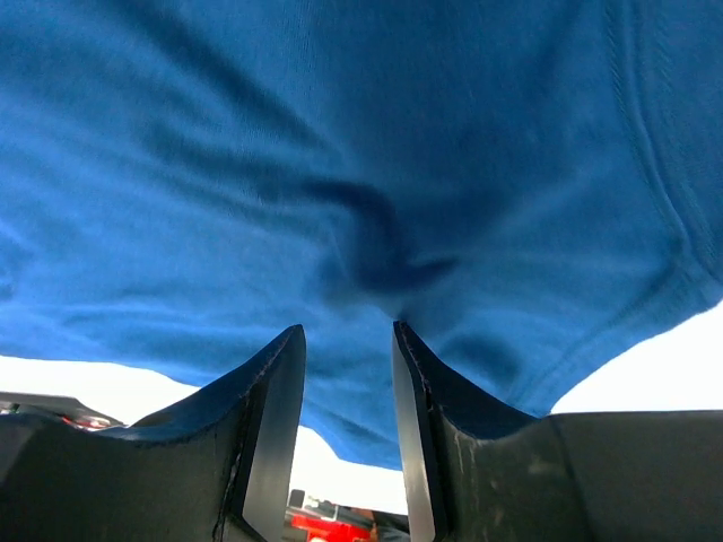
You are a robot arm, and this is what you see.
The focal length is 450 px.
Quick one: depth of the surface at x=338, y=434? Report lengths in centimetres. Format: JSON -> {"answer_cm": 26.6}
How far from the camera would you say the surface at x=336, y=167 is? Report lengths in centimetres. Format: JSON -> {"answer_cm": 11.4}
The surface at x=626, y=19 and the surface at x=534, y=201: which of them is farther from the lens? Format: JSON -> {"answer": "surface at x=534, y=201"}
Which one is closer up, the surface at x=404, y=164 or the surface at x=656, y=303? Format: JSON -> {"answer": "surface at x=404, y=164"}
